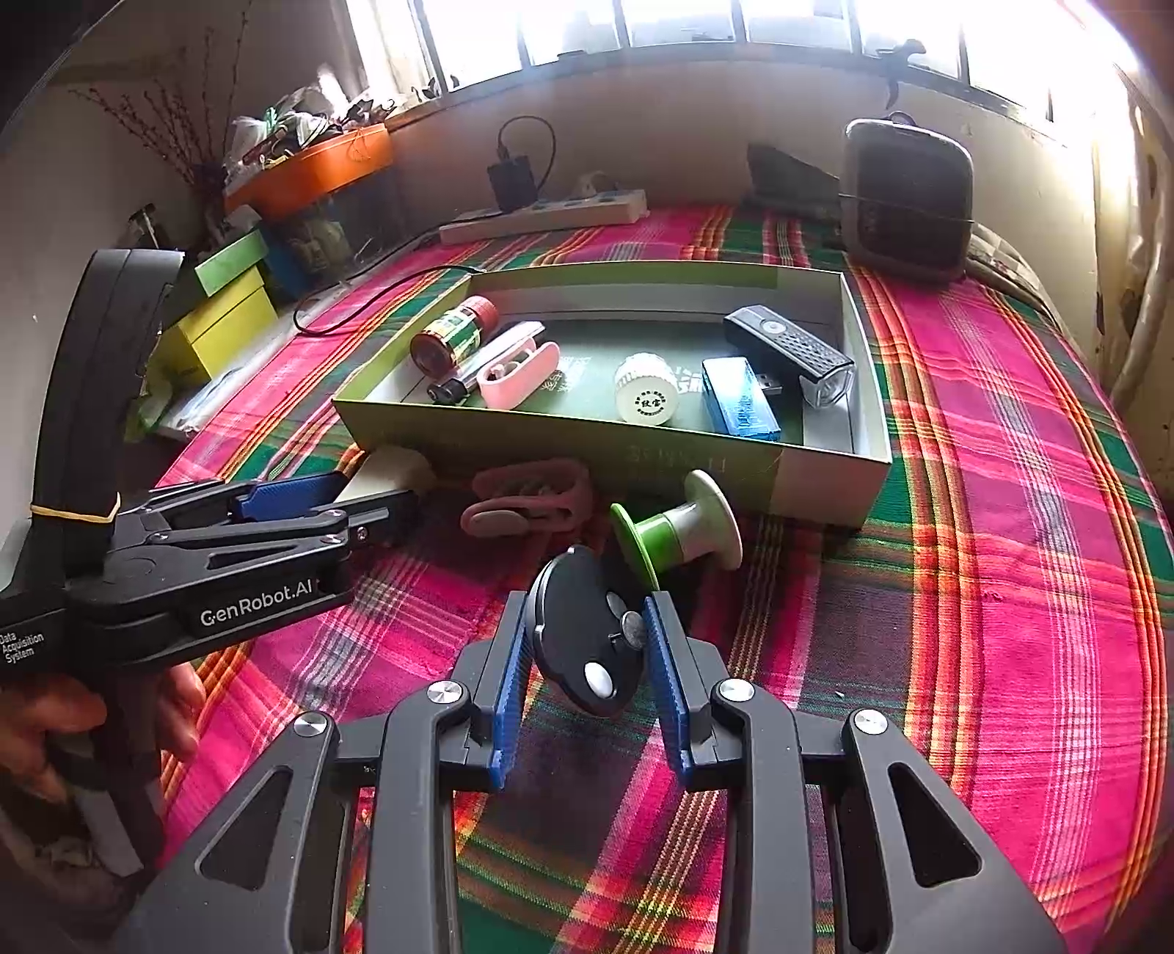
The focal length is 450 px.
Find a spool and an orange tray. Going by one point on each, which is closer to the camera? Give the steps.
Spool: at (698, 528), depth ≈ 12.9 cm
Orange tray: at (287, 187), depth ≈ 41.0 cm
Depths: 12.9 < 41.0
Answer: spool
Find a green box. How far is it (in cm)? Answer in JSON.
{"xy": [829, 468], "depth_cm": 12.8}
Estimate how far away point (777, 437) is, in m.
0.162
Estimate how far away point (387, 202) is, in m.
0.557
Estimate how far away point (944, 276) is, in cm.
24.9
